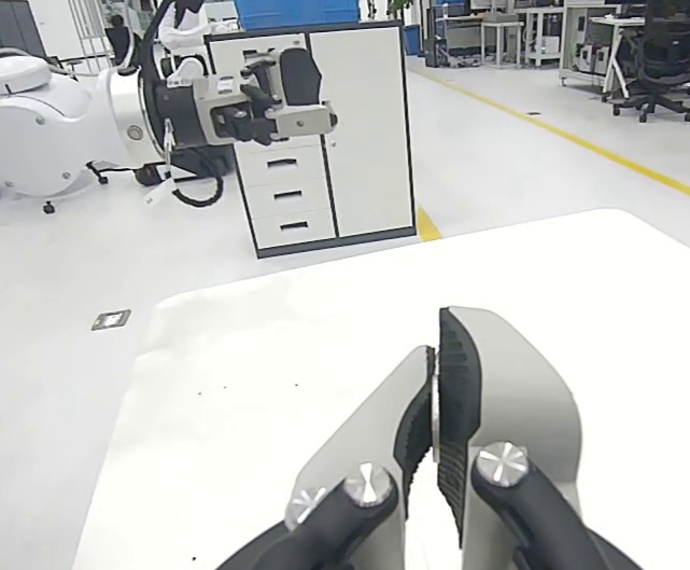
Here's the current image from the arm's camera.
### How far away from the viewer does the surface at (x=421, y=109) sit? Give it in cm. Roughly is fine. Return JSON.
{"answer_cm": 473}

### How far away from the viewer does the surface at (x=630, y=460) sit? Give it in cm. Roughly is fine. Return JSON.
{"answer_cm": 29}

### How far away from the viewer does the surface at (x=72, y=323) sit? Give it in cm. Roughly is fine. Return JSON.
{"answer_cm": 225}

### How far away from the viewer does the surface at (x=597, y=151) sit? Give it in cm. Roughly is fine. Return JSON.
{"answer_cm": 328}

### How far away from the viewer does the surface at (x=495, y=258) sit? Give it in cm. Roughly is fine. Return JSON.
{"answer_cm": 58}

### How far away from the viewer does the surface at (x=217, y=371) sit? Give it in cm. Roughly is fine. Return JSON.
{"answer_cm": 49}

